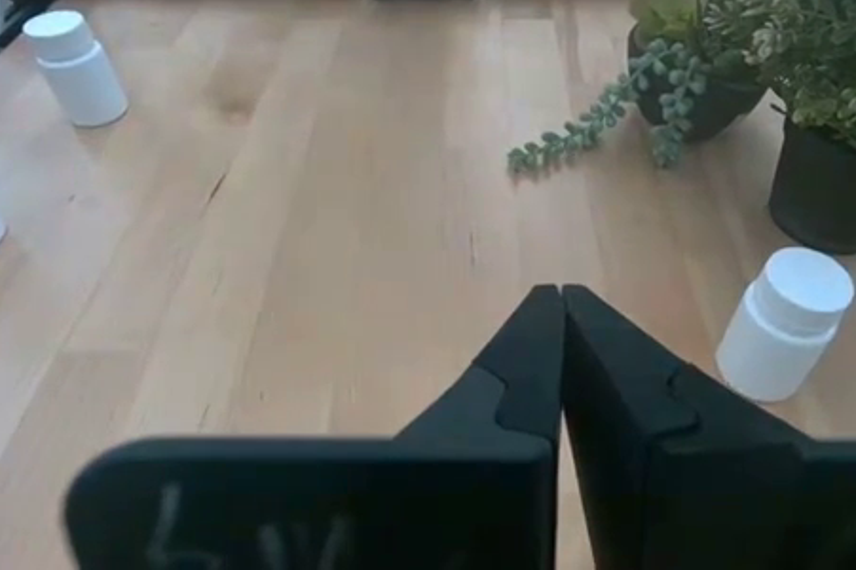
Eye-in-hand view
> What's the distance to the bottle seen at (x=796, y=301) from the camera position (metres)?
0.252 metres
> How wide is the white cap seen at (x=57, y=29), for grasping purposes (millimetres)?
33 millimetres
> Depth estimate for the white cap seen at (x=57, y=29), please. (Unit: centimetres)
39.7 centimetres
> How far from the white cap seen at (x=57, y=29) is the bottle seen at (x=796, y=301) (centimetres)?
46.1 centimetres
